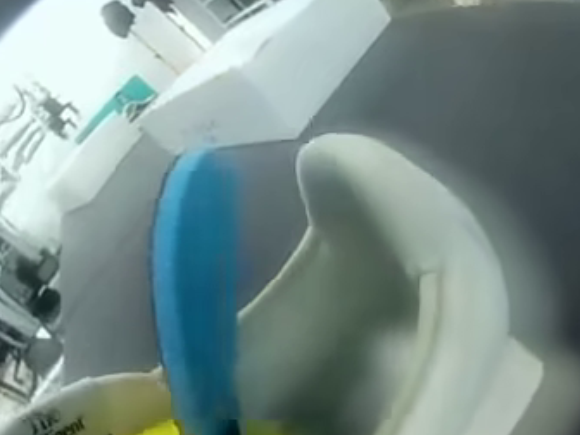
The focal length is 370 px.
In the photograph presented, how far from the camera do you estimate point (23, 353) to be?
1503 millimetres

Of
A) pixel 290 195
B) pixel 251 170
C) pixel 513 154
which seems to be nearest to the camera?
pixel 513 154

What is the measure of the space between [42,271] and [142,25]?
330.5cm

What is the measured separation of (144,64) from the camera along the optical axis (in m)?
4.105

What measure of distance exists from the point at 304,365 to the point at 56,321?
2.398m

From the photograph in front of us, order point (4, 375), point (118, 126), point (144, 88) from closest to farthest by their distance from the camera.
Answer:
point (118, 126) < point (144, 88) < point (4, 375)

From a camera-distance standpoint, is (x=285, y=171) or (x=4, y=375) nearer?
(x=285, y=171)

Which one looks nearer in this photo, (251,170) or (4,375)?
(251,170)

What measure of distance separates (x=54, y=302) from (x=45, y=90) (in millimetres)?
1391

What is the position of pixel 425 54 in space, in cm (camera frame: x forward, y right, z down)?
(35.4, 15.4, -18.1)

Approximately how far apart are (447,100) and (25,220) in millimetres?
4128

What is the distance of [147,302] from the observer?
1.166 feet

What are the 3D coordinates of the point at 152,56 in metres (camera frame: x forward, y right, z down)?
(4.157, -1.625, -2.155)

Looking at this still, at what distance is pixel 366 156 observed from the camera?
0.104 meters

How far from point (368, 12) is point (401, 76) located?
0.585 feet

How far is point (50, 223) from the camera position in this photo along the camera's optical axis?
11.157 feet

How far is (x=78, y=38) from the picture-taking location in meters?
3.530

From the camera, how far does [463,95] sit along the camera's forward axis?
271 mm

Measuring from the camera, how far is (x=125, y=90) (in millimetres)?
1631

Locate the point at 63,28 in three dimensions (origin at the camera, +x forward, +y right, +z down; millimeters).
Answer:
(3388, -2525, -2474)

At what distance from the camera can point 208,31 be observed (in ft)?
14.992

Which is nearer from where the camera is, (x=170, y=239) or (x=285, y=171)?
(x=170, y=239)

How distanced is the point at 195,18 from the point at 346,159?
17.244ft
